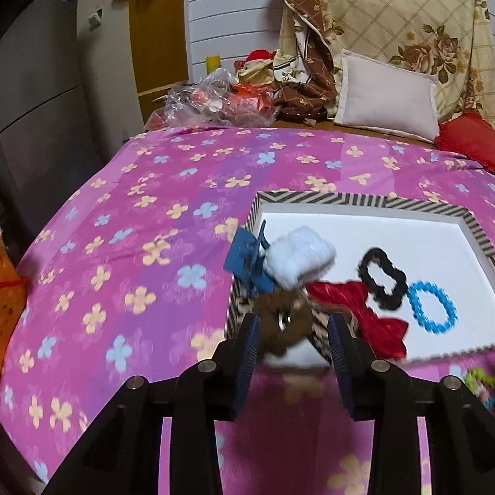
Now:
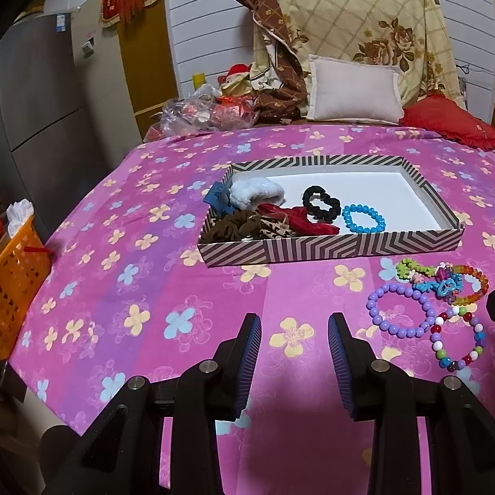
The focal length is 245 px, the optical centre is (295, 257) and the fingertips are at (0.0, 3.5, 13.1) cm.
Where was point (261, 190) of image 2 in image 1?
[312, 261]
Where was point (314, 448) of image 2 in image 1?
out of view
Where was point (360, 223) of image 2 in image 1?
[431, 315]
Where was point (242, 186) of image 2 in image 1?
[285, 253]
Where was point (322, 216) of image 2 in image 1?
[386, 299]
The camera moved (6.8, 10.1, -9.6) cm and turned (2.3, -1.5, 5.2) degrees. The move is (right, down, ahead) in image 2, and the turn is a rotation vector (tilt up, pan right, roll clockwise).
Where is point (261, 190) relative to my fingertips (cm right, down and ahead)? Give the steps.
In image 1: (312, 261)
Lens distortion: small
Corrected for the turn = (312, 261) rotated by (-2.3, 1.5, -5.2) degrees = (319, 269)
Disparity in y = 269 - 190 = 79 px
Pixels from centre = 269 - 257 = 12 px
Depth = (focal length * move down - pixels from centre * move ahead) / disparity = (245 * 10.1 - 12 * (-9.6)) / 79 = (2474.5 - (-115.2)) / 79 = 2589.7 / 79 = 32.8 cm
Right of the camera ~ -4.7 cm
Down from the camera ~ -9.1 cm
Offset = (right, down, depth) - fingertips = (-4.7, -9.1, 32.8) - (0.0, 3.5, 13.1) = (-4.7, -12.6, 19.7) cm
Between the fingers? no
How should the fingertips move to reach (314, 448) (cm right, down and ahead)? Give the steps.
In image 1: out of view, so can't triangulate
Depth by eye ~ 14.6 cm
Right of the camera ~ 1.5 cm
Down from the camera ~ 14.8 cm
Offset = (right, down, depth) - fingertips = (1.5, 14.8, 14.6) - (0.0, 3.5, 13.1) = (1.5, 11.3, 1.5) cm
Between the fingers? no
